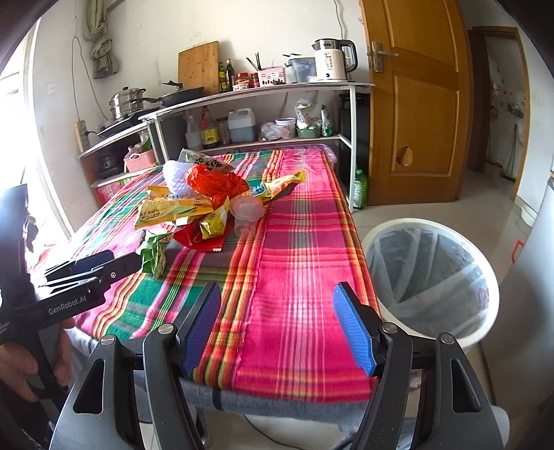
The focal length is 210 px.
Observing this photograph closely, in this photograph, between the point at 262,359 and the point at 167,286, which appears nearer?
the point at 262,359

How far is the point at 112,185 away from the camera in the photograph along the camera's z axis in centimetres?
113.0

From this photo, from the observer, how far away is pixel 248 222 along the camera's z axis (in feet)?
0.901

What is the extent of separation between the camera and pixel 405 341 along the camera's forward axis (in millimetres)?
62

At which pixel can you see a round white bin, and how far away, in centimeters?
(433, 277), 32.8 centimeters

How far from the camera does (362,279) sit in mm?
191

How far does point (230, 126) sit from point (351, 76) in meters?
0.859

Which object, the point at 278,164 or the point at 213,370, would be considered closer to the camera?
the point at 213,370

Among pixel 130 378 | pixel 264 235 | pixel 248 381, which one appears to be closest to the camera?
pixel 130 378

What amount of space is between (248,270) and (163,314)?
100mm

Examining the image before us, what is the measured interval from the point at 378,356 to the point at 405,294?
0.401 meters

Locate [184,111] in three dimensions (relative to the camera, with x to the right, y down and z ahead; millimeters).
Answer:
(-626, -832, 1188)

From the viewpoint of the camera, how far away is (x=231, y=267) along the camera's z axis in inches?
8.87

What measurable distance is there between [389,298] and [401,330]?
38.2 centimetres

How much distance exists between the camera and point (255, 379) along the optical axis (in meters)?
0.122

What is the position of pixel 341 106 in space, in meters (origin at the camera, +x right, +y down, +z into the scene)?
(0.418, -0.798, 1.131)

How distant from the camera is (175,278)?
0.719 feet

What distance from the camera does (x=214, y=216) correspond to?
0.260 m
